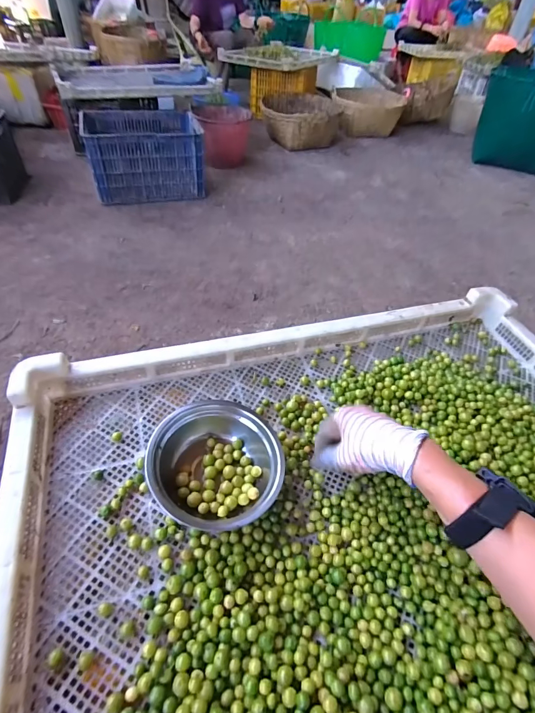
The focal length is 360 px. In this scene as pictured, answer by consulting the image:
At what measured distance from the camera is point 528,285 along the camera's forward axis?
1457 mm

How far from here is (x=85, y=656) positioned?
0.330 meters

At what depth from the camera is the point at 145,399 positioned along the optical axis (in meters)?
0.524

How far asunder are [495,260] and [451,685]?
5.409 feet

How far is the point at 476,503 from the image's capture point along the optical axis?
295mm

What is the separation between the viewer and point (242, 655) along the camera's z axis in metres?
0.335

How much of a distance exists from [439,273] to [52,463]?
56.57 inches

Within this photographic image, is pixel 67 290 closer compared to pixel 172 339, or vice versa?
pixel 172 339

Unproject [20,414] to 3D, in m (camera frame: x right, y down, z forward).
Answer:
(-0.306, 0.073, 0.451)

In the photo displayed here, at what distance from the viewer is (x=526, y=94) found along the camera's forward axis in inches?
80.52

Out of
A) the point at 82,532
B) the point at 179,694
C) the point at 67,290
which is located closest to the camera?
the point at 179,694

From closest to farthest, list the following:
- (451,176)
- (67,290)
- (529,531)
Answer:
(529,531), (67,290), (451,176)

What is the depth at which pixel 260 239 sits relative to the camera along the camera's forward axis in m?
1.527

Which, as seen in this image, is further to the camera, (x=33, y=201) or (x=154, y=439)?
(x=33, y=201)

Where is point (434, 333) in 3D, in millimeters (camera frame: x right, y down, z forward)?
(309, -42, 671)

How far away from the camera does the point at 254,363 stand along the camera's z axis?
1.913 ft

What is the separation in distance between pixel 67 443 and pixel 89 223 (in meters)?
1.346

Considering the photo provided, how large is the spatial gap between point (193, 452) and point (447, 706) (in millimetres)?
339

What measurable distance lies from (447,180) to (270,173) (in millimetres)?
1074

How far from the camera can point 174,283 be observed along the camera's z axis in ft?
4.183

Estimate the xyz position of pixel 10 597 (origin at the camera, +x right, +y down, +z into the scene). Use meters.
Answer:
(-0.231, 0.217, 0.326)

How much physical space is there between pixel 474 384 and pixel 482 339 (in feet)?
0.472

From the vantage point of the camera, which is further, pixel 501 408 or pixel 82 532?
pixel 501 408
